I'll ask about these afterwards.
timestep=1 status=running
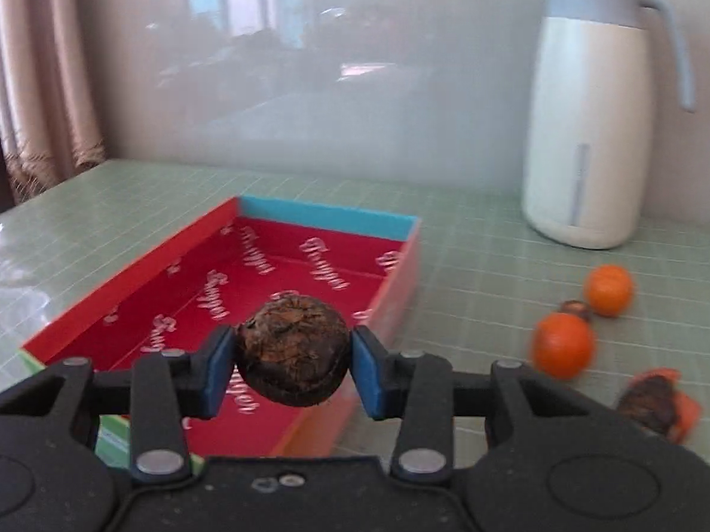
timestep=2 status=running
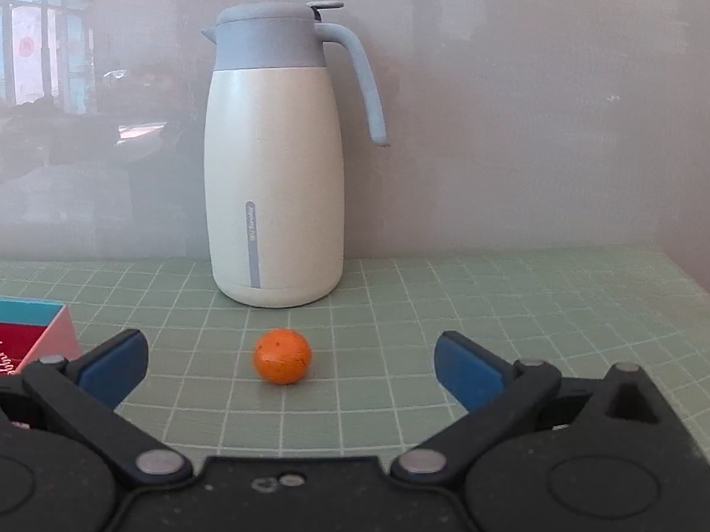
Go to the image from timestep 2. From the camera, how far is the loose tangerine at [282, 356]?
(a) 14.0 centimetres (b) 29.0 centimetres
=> (b) 29.0 centimetres
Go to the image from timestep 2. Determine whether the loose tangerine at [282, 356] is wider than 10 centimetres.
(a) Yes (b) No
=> (b) No
